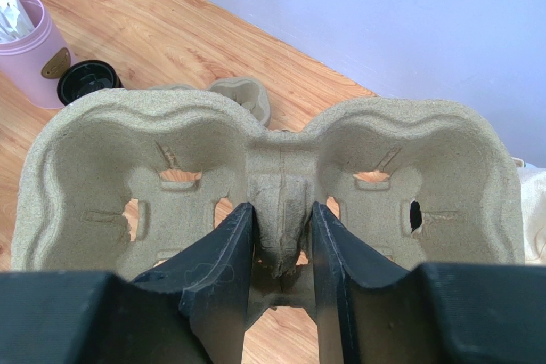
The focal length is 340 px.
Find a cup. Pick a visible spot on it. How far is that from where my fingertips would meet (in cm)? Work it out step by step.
Where the fingertips would meet: pixel (279, 210), depth ≈ 14.9 cm
Cup: pixel (33, 58), depth ≈ 48.9 cm
Ahead = object depth − fingertip depth = 48.9 − 14.9 = 34.0 cm
Right of the fingertips ≈ -35.6 cm
Down from the fingertips ≈ -17.9 cm
Distance = √(ahead² + right² + down²) = √(34.0² + (-35.6)² + (-17.9)²) = 52.4 cm
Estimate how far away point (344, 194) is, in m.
0.174
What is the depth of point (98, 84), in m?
0.536
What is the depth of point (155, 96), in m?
0.145
